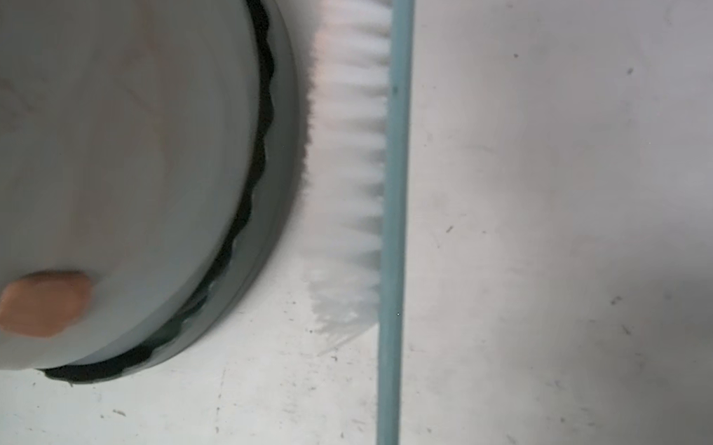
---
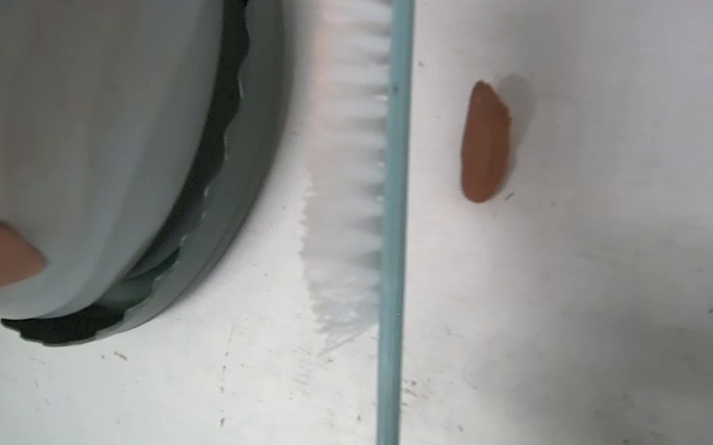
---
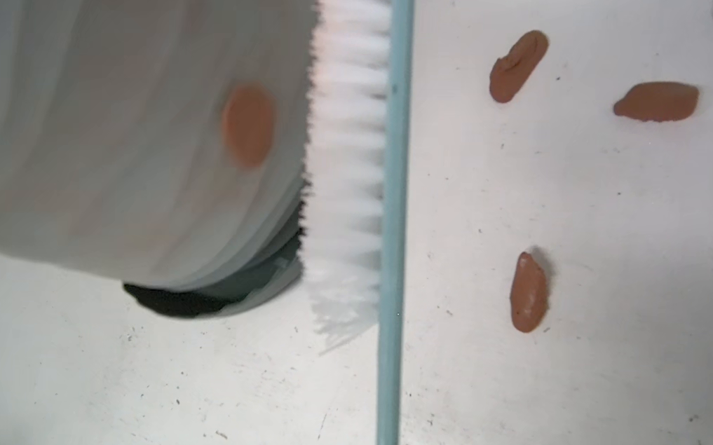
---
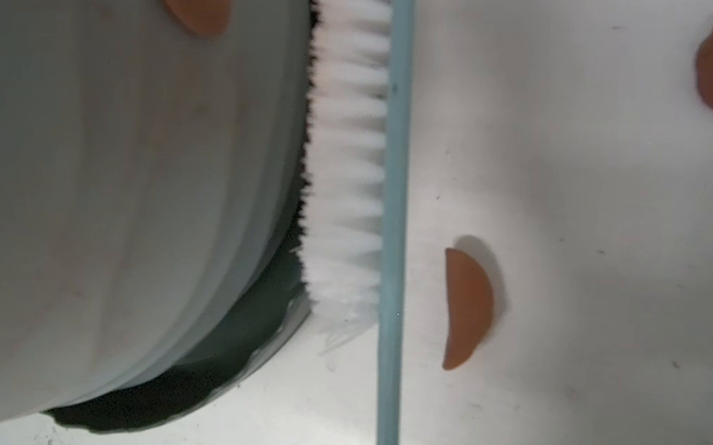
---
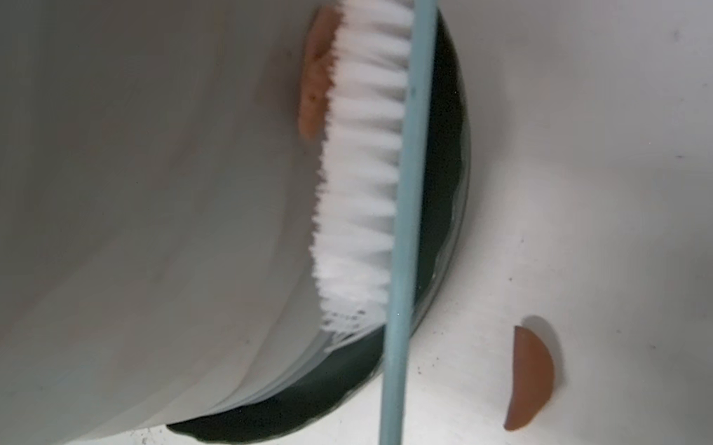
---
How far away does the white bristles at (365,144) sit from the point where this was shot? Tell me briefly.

Close to 9.4 centimeters.

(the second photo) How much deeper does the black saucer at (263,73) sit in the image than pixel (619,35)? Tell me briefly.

Just about 4.7 centimeters.

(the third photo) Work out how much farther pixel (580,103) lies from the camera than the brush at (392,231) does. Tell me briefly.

Roughly 13.5 centimeters farther from the camera.

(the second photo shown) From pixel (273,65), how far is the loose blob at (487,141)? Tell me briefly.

It comes to 9.0 centimeters.

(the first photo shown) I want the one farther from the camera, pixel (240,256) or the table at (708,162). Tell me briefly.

Probably pixel (240,256).

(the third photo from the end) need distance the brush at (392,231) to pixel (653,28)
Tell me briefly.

About 20.0 centimeters apart.

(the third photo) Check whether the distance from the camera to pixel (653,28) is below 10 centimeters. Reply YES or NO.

NO

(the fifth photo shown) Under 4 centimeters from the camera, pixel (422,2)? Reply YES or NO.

NO

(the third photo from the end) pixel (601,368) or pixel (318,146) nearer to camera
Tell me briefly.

Pixel (318,146) sits closer.

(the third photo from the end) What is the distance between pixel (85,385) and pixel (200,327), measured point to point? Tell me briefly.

roughly 11.3 centimeters

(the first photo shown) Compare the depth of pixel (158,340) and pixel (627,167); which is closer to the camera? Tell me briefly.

It looks like pixel (627,167) is nearer.

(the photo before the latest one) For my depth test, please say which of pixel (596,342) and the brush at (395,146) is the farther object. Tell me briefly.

Pixel (596,342), I'd say.

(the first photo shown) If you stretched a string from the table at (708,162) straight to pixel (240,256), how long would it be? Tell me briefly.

Best guess: 16.8 centimeters.

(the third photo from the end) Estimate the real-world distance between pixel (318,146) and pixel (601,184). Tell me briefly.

approx 16.1 centimeters

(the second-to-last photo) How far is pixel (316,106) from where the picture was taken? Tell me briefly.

It's about 9.8 centimeters away.

